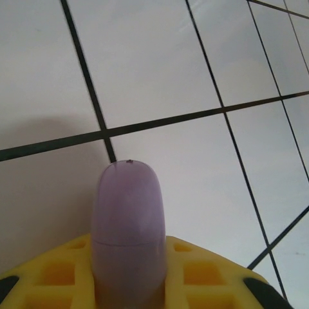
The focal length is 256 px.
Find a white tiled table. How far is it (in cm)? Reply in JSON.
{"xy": [6, 148], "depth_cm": 9.1}
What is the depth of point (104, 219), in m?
0.06
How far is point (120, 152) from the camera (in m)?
0.12
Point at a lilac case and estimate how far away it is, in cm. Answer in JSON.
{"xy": [128, 219], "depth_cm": 6.1}
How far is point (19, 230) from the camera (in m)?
0.09
